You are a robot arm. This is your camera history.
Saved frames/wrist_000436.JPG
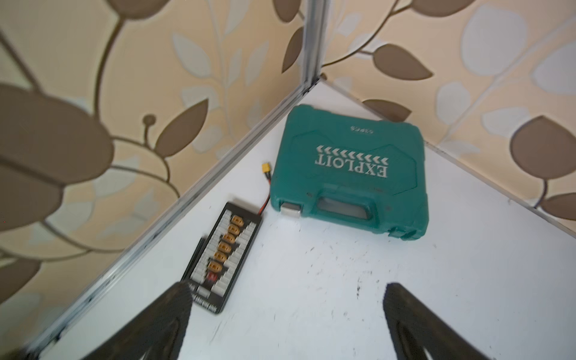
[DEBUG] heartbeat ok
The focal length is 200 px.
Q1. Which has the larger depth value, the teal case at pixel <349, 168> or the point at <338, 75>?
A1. the point at <338, 75>

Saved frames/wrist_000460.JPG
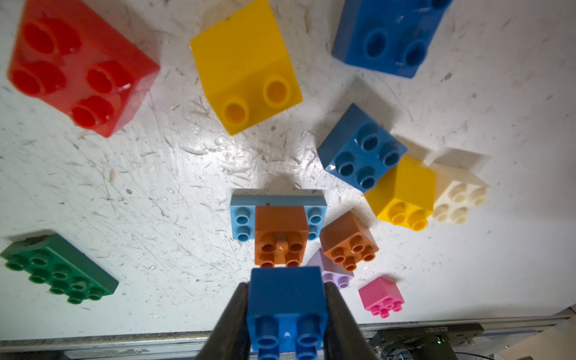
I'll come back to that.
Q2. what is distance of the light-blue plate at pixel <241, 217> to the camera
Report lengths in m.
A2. 0.130 m

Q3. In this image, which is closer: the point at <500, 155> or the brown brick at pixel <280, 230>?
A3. the brown brick at pixel <280, 230>

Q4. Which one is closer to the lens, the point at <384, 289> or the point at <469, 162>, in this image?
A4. the point at <469, 162>

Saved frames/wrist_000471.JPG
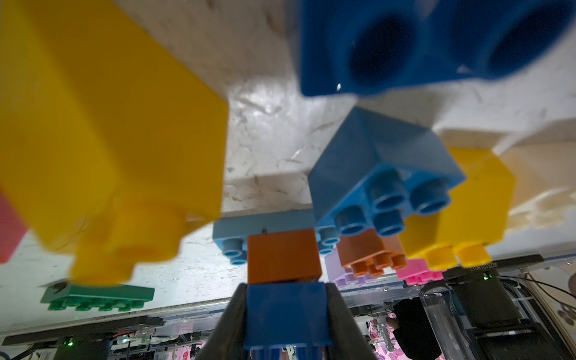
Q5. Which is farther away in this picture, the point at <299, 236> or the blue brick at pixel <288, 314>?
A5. the point at <299, 236>

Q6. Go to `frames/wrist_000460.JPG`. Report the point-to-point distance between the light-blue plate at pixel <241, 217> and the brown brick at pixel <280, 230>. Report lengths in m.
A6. 0.030 m

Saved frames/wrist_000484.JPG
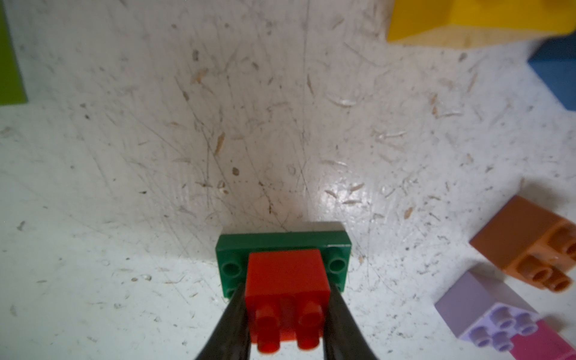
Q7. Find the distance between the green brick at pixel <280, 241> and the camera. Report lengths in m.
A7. 0.093 m

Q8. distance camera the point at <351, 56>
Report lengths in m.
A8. 0.070 m

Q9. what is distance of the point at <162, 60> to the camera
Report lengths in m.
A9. 0.068 m

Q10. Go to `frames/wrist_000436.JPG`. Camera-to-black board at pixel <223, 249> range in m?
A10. 0.309 m

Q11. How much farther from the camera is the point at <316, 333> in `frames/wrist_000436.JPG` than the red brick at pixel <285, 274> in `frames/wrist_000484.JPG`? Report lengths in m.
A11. 0.203 m

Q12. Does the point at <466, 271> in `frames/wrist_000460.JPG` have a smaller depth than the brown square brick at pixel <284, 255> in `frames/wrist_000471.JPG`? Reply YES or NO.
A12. NO

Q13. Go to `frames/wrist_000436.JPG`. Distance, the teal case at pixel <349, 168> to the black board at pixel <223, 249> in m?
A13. 0.230 m

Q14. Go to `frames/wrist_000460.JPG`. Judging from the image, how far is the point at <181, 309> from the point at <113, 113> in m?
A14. 0.204 m

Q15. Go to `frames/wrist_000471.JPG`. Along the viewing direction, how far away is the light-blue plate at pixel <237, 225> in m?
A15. 0.095 m

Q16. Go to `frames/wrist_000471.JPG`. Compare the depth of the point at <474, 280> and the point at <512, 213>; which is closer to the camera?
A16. the point at <512, 213>

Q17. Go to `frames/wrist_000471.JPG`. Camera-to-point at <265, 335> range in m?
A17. 0.070 m

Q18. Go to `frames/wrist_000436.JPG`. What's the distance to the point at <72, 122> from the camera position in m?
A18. 0.201 m

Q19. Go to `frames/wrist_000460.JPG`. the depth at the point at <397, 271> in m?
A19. 0.210 m

